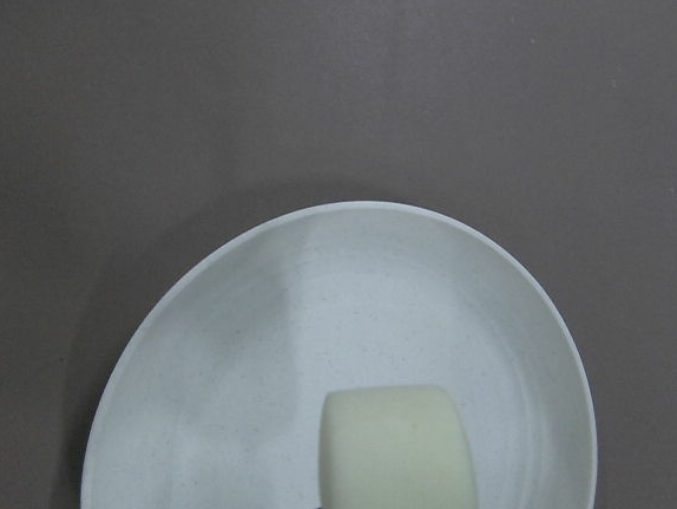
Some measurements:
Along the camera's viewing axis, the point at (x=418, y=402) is 11.4 cm out.
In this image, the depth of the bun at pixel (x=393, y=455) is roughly 10.5 cm.
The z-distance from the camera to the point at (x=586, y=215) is 27.4 cm.
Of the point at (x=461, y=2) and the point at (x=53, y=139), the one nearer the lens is the point at (x=53, y=139).
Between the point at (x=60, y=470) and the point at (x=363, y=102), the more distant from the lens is the point at (x=363, y=102).
